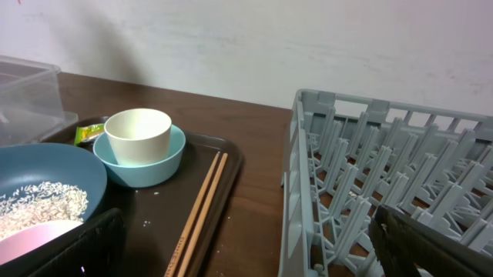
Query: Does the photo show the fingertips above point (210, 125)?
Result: No.
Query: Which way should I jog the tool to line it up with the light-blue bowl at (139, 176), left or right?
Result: Going by the photo, left.
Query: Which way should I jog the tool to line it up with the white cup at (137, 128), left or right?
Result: Going by the photo, left.
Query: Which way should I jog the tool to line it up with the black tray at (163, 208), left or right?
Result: Going by the photo, left.
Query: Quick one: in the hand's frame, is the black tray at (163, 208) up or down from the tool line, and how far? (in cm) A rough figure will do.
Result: Shift 14cm down.
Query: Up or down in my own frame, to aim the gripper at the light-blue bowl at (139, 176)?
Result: You'd move down.
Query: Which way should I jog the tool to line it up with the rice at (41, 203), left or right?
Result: Going by the photo, left.
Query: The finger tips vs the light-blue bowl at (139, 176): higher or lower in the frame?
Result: The finger tips are lower in the frame.
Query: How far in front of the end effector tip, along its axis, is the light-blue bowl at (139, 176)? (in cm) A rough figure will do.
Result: 18cm ahead.
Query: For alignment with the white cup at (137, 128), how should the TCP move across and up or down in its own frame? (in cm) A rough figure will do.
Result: The gripper should go 14cm left and 5cm down.
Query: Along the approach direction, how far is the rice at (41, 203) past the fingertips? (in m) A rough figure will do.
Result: The rice at (41, 203) is 0.15m ahead.
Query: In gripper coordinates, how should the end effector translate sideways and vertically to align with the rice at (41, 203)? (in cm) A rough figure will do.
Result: Shift 23cm left and 12cm down.
